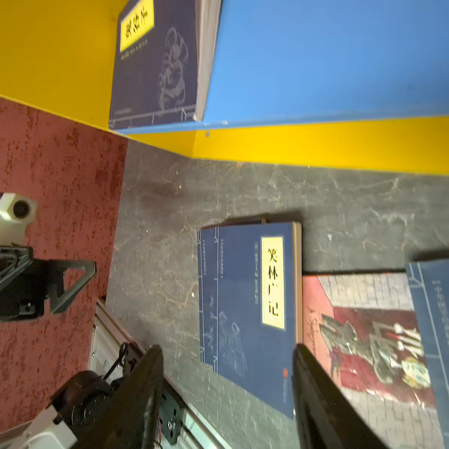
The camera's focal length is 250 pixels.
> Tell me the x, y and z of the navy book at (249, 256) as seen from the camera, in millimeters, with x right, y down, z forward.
(32, 45, 315)
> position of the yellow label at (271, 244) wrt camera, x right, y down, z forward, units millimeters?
(55, 28, 292)
